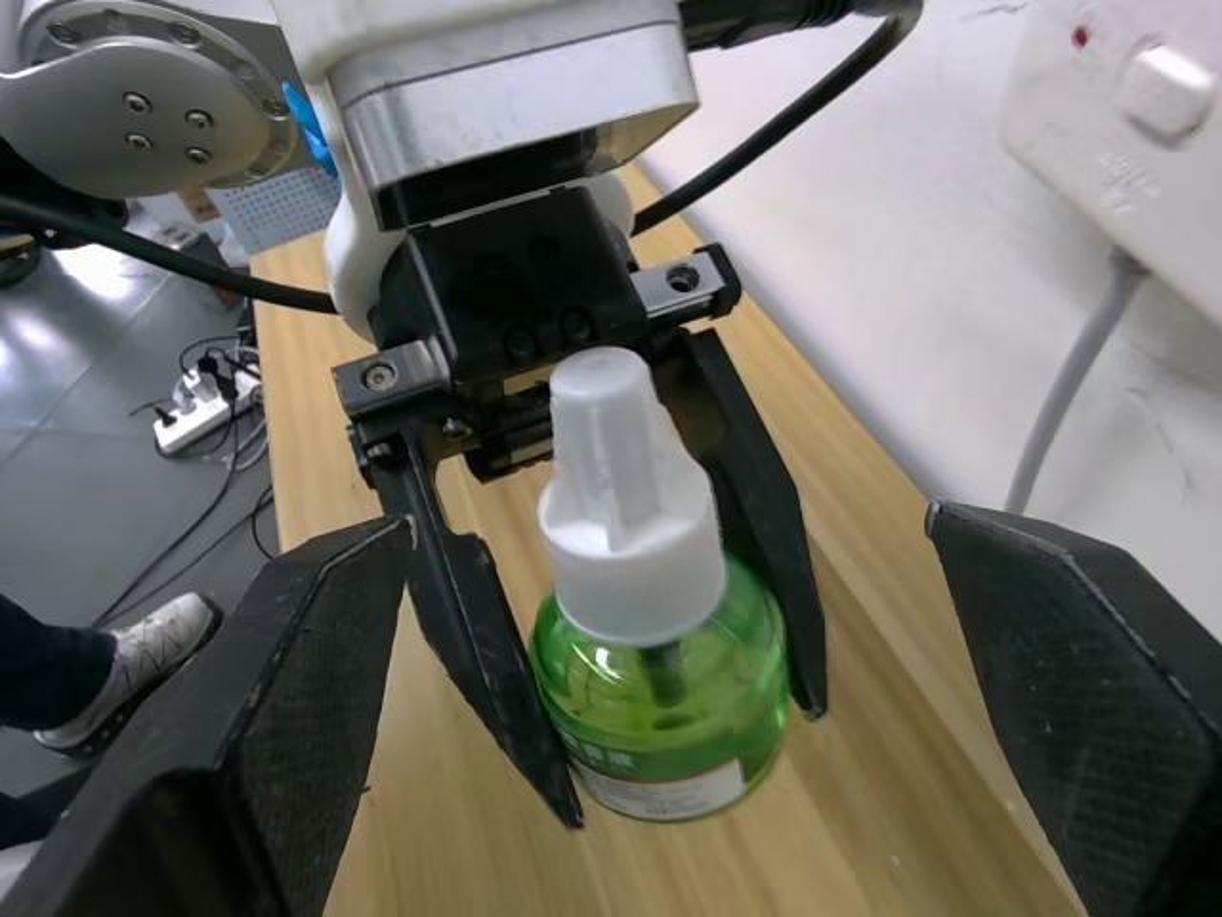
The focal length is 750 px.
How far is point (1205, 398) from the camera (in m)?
0.218
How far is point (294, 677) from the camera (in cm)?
6.7
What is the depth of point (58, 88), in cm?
16.9
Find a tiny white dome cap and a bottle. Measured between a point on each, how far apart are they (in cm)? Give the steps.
Tiny white dome cap: at (625, 507), depth ≈ 9.9 cm
Bottle: at (659, 635), depth ≈ 10.6 cm
Offset across the image ≈ 1.9 cm
Depth offset = 10.6 - 9.9 = 0.7 cm
Total distance = √(offset across the image² + depth offset²) = √(1.9² + 0.7²) = 2.0 cm
